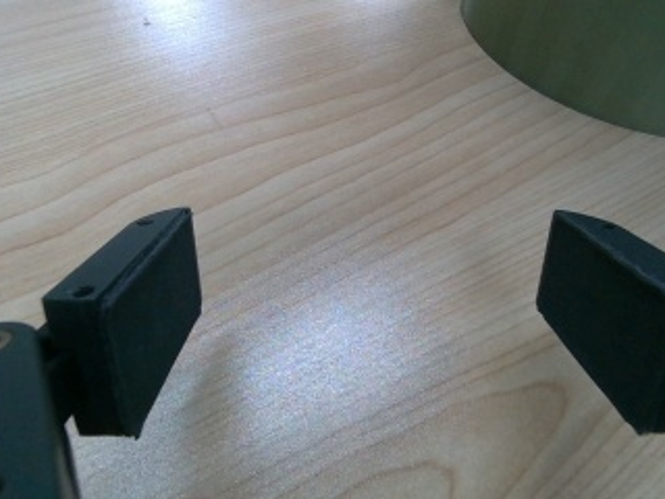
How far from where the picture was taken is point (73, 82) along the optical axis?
0.176m

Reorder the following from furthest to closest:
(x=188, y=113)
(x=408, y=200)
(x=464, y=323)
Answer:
(x=188, y=113), (x=408, y=200), (x=464, y=323)

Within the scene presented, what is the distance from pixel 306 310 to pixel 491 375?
0.052 meters

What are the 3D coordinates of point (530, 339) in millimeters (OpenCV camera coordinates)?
(54, 25, 121)

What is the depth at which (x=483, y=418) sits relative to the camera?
0.110 metres

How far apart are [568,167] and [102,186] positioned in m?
0.159

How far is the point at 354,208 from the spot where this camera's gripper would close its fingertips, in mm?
38

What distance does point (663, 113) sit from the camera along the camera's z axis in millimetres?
160

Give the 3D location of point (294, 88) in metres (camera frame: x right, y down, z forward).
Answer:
(-0.015, -0.064, 0.178)

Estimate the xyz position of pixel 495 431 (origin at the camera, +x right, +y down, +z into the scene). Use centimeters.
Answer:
(4.0, 4.4, 10.8)

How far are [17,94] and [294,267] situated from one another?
131mm

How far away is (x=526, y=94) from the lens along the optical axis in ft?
0.591

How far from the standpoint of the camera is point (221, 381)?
114 mm

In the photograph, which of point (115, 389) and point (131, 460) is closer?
point (115, 389)

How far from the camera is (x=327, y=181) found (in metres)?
0.151

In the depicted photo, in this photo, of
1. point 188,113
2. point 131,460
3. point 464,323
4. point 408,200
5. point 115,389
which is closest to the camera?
point 115,389

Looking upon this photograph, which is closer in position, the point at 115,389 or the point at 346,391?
the point at 115,389

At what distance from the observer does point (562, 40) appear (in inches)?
6.36

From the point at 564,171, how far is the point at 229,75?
0.132 meters

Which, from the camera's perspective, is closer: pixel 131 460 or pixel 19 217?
pixel 131 460

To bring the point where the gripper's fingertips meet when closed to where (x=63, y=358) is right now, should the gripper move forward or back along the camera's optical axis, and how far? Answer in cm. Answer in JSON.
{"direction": "back", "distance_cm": 4.1}

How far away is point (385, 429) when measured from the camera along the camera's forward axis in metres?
0.108

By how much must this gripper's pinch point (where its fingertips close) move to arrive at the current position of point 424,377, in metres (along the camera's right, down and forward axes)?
(0.016, 0.038, 0.008)

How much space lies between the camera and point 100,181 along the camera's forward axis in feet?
0.488

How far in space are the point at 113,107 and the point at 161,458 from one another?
12.7cm

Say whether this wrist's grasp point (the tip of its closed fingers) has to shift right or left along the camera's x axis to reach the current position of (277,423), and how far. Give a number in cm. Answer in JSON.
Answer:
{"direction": "left", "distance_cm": 2.1}

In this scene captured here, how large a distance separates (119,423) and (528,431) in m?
0.091
